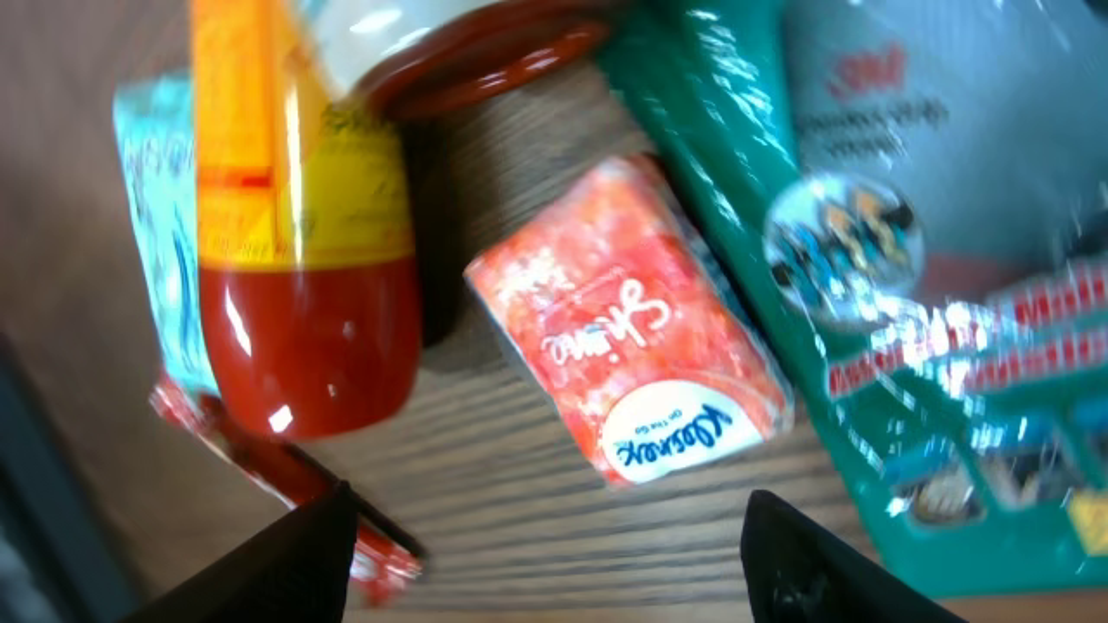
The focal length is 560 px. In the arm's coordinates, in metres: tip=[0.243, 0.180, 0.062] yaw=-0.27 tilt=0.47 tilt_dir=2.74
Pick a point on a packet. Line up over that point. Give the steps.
Packet: pixel (651, 366)
Going straight down, the gripper lands at: (637, 393)
Gap right in the picture ≈ 0.002 m
Gap up in the picture ≈ 0.007 m
Picture right, in the arm's axes = (cos(yaw), sin(yaw)) = (cos(-0.27), sin(-0.27)) = (0.964, -0.267)
Picture up, in the arm's axes = (-sin(yaw), cos(yaw)) = (0.267, 0.964)
Move = gap right × picture right + gap up × picture up = 0.002 × (0.964, -0.267) + 0.007 × (0.267, 0.964) = (0.004, 0.006) m
Target = tip + move = (0.243, 0.180) + (0.004, 0.006) = (0.247, 0.186) m
Distance to move = √(0.004² + 0.006²) = 0.007 m
Lined up before the move (within 0.02 m)? 0.007 < 0.02, so yes
